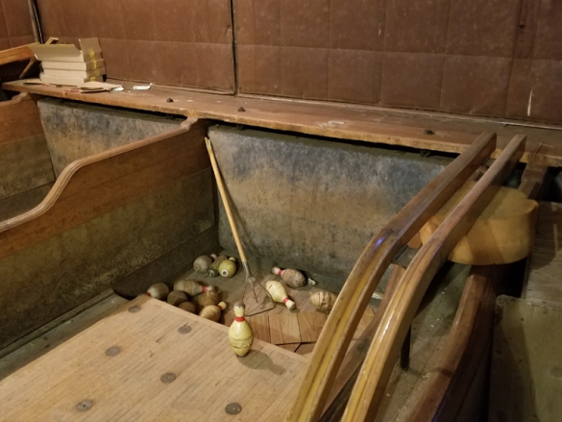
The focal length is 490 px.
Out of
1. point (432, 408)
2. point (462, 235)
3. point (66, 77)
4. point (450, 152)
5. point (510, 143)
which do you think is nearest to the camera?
point (432, 408)

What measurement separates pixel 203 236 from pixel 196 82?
1.15 meters

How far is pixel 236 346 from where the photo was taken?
2128mm

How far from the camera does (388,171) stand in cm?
246

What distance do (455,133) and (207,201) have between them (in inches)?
60.9

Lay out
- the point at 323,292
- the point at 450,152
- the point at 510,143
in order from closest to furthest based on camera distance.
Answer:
1. the point at 510,143
2. the point at 450,152
3. the point at 323,292

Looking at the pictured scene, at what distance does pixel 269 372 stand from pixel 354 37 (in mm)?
1869

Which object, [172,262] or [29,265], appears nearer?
[29,265]

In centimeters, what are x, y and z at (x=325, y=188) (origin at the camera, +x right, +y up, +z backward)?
(24, 12, -268)

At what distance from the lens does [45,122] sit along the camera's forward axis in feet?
12.6

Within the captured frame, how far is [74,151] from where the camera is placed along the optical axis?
3.73 m

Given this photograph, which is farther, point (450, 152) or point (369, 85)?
point (369, 85)

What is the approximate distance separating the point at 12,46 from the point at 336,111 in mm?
3005

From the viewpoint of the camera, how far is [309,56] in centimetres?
300

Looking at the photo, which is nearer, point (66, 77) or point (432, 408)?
point (432, 408)

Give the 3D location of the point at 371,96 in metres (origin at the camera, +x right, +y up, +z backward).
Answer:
(0.52, 0.66, -2.87)

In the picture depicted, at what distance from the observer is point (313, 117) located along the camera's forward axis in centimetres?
269

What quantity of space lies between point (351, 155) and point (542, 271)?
120 cm

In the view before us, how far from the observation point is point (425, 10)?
2.54 m

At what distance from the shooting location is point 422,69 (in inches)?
105

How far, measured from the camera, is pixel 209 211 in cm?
318

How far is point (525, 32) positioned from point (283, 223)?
1548 mm

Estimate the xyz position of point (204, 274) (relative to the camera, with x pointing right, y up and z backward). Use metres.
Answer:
(-0.48, -0.40, -3.06)
